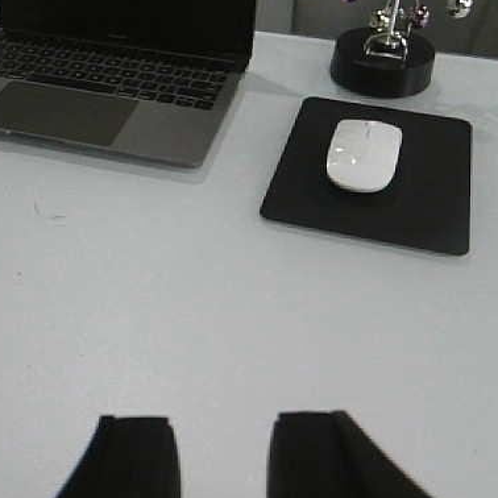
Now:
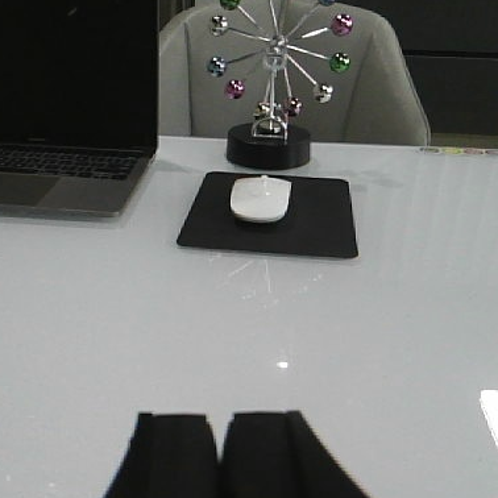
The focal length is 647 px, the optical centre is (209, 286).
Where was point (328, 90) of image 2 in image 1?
[466, 3]
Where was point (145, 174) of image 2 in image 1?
[234, 99]
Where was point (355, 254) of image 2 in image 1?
[465, 250]
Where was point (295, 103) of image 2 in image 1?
[423, 13]
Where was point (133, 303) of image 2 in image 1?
[206, 303]
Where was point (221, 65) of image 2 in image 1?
out of view
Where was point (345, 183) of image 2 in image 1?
[468, 127]
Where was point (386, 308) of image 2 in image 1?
[492, 339]
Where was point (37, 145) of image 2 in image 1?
[117, 46]
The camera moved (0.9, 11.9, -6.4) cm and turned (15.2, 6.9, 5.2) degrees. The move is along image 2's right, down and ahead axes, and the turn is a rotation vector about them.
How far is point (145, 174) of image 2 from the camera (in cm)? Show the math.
In image 1: (234, 99)
Lens distortion: small
Corrected for the turn = (234, 99) rotated by (-15.2, -6.9, -5.2) degrees = (147, 277)
Parallax in y = 277 - 174 = 103 px
Pixels from centre = 277 - 286 = -9 px
Depth = (focal length · move down - pixels from centre · move ahead) / parallax = (647 · 11.9 - (-9) · (-6.4)) / 103 = (7699.3 - 57.6) / 103 = 7641.7 / 103 = 74.2 cm
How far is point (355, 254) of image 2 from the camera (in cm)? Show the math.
In image 1: (465, 250)
Lens distortion: small
Corrected for the turn = (465, 250) rotated by (-15.2, -6.9, -5.2) degrees = (385, 402)
Parallax in y = 402 - 254 = 148 px
Pixels from centre = 402 - 286 = 116 px
Depth = (focal length · move down - pixels from centre · move ahead) / parallax = (647 · 11.9 - 116 · (-6.4)) / 148 = (7699.3 - (-742.4)) / 148 = 8441.7 / 148 = 57.0 cm
